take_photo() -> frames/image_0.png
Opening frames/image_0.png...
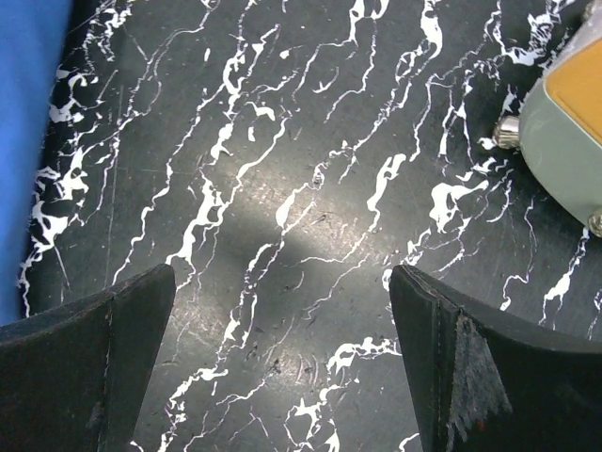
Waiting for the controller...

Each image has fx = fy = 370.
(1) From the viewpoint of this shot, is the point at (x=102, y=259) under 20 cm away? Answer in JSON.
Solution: {"value": false}
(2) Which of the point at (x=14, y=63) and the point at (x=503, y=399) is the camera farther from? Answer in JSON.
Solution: {"value": "point at (x=14, y=63)"}
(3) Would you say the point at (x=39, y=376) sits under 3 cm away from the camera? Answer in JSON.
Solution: {"value": false}
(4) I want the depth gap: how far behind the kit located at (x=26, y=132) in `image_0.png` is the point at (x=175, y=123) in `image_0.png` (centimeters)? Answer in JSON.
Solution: {"value_cm": 5.1}
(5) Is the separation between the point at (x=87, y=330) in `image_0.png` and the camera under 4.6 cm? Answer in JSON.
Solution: {"value": false}
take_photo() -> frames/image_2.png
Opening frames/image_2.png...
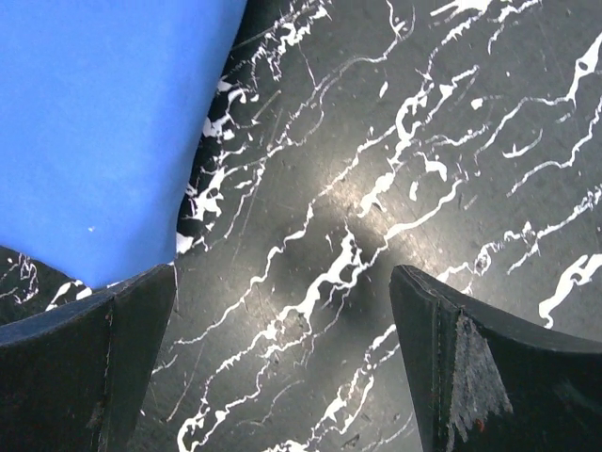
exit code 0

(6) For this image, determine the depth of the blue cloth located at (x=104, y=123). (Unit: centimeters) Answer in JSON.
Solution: {"value_cm": 18.9}
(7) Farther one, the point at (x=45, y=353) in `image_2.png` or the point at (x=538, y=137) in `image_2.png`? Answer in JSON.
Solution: {"value": "point at (x=538, y=137) in `image_2.png`"}
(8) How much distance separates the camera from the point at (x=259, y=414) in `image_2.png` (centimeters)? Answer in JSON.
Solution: {"value_cm": 24.9}
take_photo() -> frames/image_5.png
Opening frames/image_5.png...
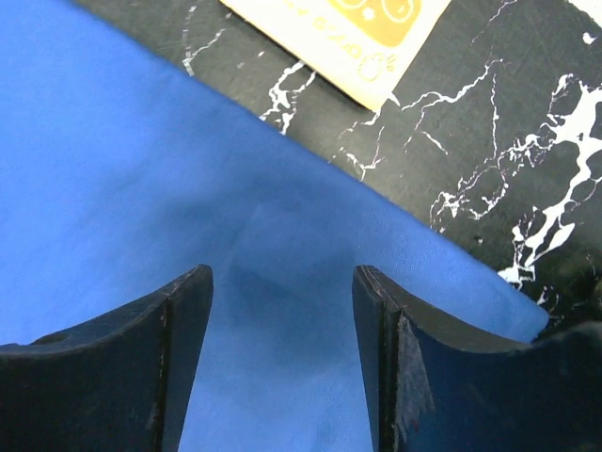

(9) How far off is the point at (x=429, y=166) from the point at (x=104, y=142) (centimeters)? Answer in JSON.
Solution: {"value_cm": 13.8}
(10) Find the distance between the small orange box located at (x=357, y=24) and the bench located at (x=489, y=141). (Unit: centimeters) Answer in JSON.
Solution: {"value_cm": 7.9}
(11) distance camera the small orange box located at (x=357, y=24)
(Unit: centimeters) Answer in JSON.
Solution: {"value_cm": 14.1}
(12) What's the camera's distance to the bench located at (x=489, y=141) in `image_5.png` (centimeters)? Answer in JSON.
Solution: {"value_cm": 16.6}
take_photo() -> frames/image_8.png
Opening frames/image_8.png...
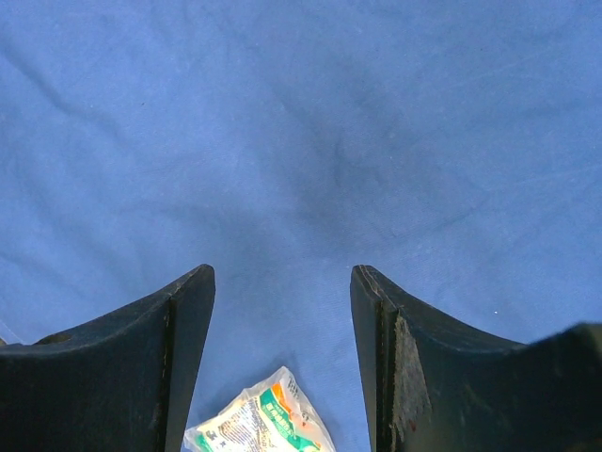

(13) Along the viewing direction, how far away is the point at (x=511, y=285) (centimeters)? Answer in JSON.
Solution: {"value_cm": 23.6}
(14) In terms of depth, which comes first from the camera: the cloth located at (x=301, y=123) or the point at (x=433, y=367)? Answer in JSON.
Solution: {"value": "point at (x=433, y=367)"}
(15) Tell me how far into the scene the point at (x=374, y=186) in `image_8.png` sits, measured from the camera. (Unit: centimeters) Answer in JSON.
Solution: {"value_cm": 23.4}
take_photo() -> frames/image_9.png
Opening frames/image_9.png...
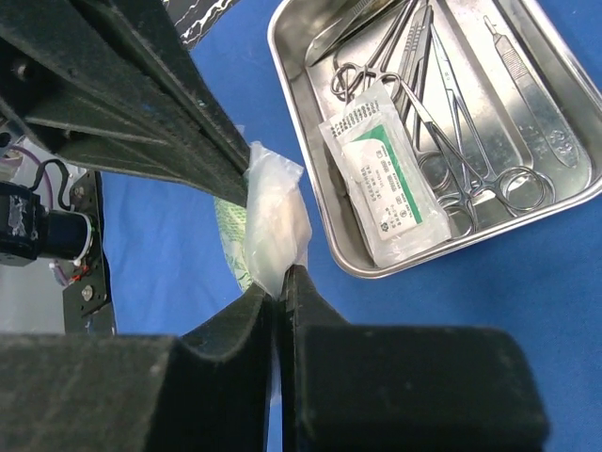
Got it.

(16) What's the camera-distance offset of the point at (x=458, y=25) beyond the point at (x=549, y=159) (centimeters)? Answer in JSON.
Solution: {"value_cm": 4.4}
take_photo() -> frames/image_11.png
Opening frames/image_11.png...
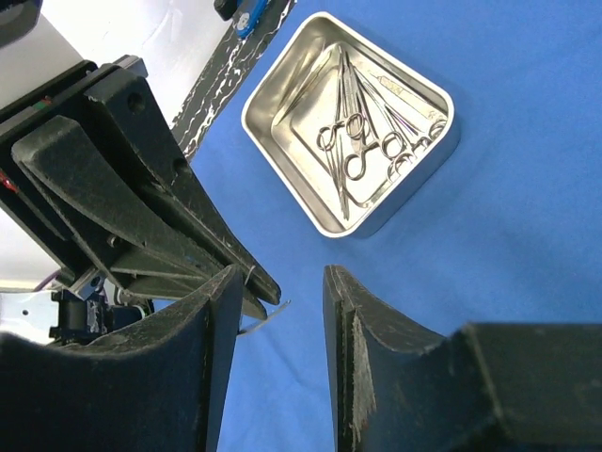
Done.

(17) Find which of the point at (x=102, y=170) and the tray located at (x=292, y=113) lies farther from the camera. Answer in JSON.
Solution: {"value": "tray located at (x=292, y=113)"}
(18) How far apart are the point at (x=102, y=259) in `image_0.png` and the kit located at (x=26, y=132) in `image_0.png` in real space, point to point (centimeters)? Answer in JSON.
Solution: {"value_cm": 9.8}
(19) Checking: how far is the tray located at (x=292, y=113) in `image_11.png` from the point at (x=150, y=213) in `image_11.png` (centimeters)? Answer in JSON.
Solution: {"value_cm": 34.1}
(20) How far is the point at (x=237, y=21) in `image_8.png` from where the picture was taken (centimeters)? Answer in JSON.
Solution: {"value_cm": 22.3}
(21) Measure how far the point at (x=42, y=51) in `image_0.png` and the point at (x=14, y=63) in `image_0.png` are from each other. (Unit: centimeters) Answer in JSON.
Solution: {"value_cm": 2.6}
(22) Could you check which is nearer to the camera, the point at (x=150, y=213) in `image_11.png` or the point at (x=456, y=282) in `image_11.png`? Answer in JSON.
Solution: {"value": "point at (x=150, y=213) in `image_11.png`"}
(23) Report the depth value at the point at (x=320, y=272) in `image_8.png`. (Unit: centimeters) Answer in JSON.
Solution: {"value_cm": 25.0}
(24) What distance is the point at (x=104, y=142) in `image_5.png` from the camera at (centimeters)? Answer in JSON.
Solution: {"value_cm": 14.7}
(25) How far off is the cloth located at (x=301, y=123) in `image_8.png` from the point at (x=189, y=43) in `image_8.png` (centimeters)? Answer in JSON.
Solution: {"value_cm": 8.6}
